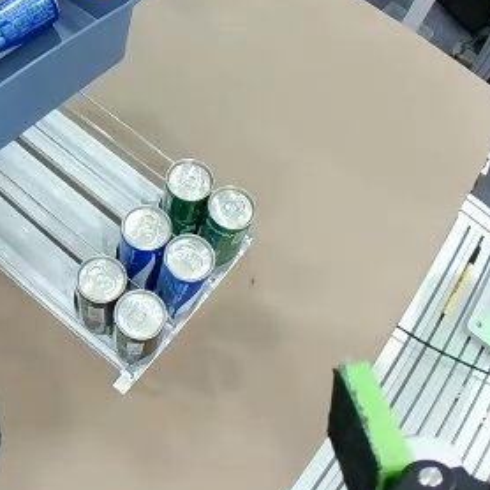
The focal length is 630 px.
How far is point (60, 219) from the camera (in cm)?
78.7
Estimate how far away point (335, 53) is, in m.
0.99
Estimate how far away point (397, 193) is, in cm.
87.4
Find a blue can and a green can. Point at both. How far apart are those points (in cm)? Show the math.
Blue can: pixel (18, 18), depth ≈ 63.6 cm
Green can: pixel (230, 212), depth ≈ 66.4 cm
Gap in the image plane ≈ 30.0 cm
Depth gap = 66.4 − 63.6 = 2.8 cm
Straight-line distance = √(gap in the image plane² + depth gap²) = √(30.0² + 2.8²) = 30.1 cm
